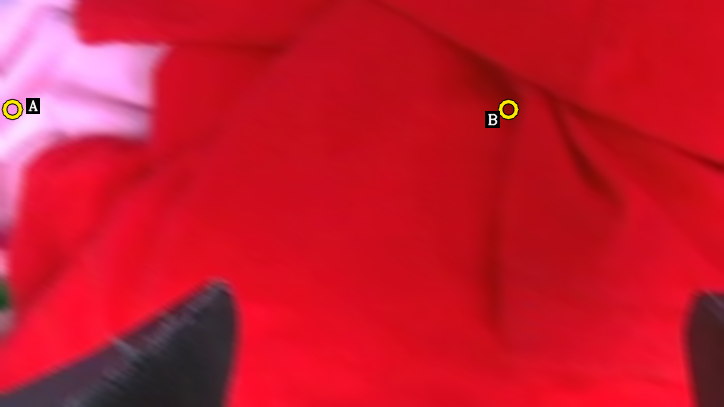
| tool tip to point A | 13.5 centimeters |
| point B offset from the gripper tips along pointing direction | 5.7 centimeters |
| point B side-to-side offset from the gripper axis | right: 0.9 centimeters |
